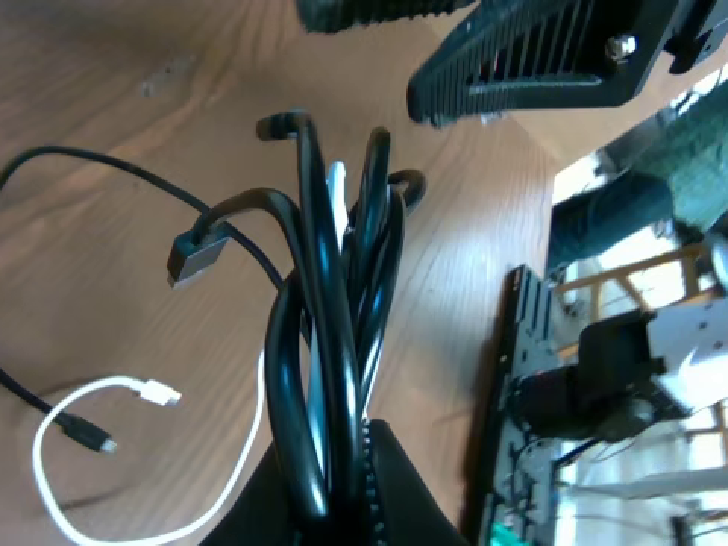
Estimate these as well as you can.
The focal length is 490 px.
Question: Say the depth of pixel (58, 84). A rough figure will do. Spell it out.
Answer: Three hundred fifty-five millimetres.

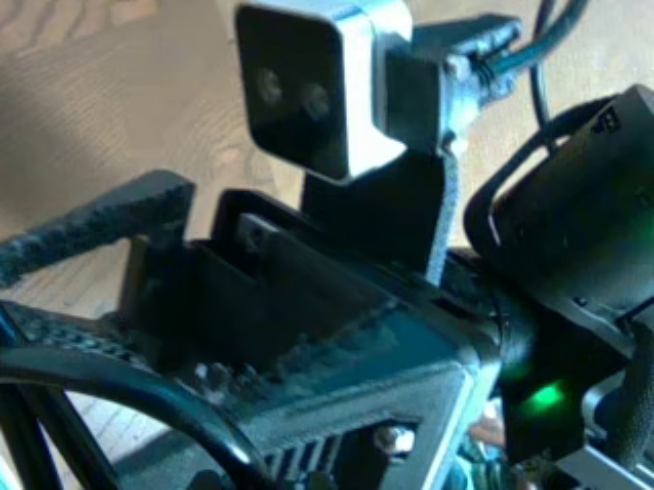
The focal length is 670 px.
Question: Say the depth of pixel (417, 329). A rough figure will do. Spell it out.
Answer: One hundred forty-one millimetres.

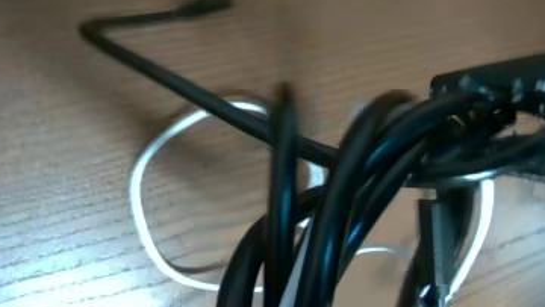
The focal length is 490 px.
Question: Say the depth of pixel (516, 245). A rough figure will do. Spell it out.
Answer: Three hundred seventy-three millimetres.

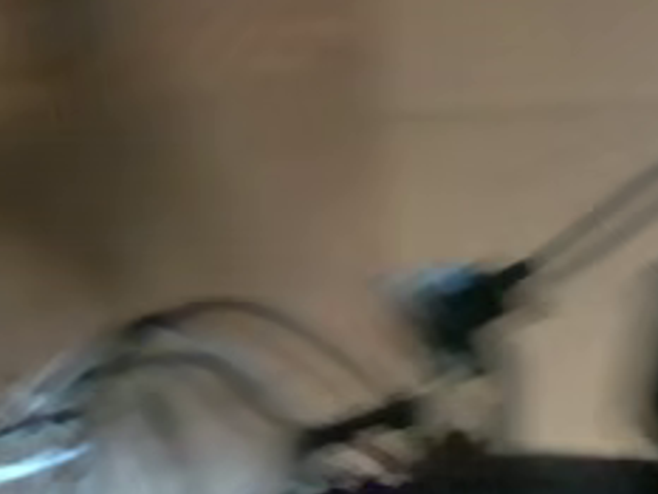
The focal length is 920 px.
Question: Say the depth of pixel (393, 419). A rough figure will do. Spell it out.
Answer: Three hundred eighty-four millimetres.

